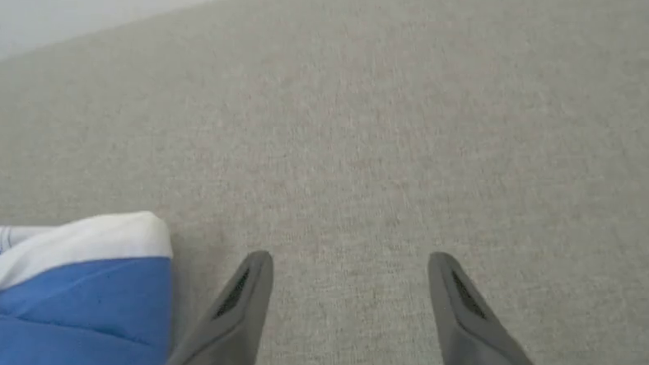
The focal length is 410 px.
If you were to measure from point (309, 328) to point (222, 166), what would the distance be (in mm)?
112

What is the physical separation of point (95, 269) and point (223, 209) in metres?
0.07

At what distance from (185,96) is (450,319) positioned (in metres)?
0.26

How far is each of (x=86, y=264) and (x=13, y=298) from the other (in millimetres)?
29

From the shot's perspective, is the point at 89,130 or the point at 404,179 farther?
the point at 89,130

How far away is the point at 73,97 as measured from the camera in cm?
33.8

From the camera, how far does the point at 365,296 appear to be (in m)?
0.18

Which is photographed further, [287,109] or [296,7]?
[296,7]

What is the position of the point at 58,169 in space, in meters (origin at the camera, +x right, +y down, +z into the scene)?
(-0.175, -0.008, 0.278)

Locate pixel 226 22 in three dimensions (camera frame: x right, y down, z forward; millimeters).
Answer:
(-85, -138, 369)

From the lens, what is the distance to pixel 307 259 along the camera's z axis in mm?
197

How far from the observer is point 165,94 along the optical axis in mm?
307

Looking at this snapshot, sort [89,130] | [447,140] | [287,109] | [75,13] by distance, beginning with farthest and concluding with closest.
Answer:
1. [75,13]
2. [89,130]
3. [287,109]
4. [447,140]

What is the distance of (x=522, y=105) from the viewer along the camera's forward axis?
228mm

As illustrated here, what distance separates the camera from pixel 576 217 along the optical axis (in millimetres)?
180

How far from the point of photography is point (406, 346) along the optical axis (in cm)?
16.5

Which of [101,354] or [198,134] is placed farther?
[198,134]

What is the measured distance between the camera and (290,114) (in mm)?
260

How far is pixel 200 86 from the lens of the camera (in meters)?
0.30

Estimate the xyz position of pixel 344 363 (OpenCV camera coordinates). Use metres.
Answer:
(0.008, 0.077, 0.168)

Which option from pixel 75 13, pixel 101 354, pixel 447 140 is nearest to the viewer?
pixel 101 354

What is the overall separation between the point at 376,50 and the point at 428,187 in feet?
0.41

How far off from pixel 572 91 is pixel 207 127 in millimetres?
223
